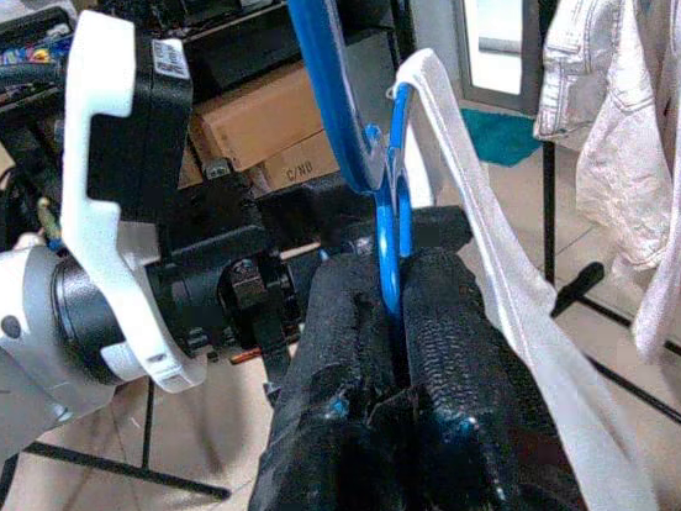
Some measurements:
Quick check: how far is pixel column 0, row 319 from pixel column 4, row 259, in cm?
2.1
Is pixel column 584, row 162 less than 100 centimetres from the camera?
Yes
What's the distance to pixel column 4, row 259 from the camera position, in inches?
6.5
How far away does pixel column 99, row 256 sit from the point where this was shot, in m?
0.129
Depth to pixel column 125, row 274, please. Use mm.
135
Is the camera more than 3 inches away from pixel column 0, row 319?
Yes
